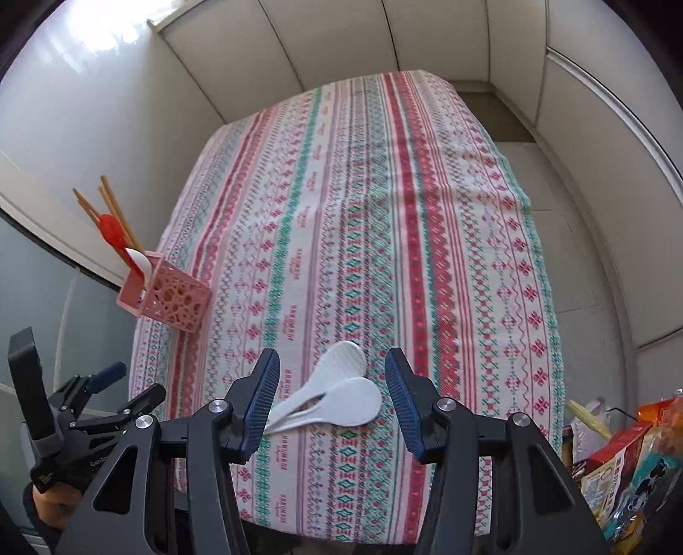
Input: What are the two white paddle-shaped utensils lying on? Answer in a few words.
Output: On the patterned cloth.
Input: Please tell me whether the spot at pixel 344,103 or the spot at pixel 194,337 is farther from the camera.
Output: the spot at pixel 344,103
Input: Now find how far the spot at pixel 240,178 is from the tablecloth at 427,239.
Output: 0.350m
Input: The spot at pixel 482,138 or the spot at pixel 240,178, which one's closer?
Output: the spot at pixel 482,138
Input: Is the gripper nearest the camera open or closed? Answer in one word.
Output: Open
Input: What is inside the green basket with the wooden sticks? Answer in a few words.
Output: The basket is pink, not green; it also holds red and white utensils.
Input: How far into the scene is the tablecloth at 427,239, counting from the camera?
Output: 0.277m
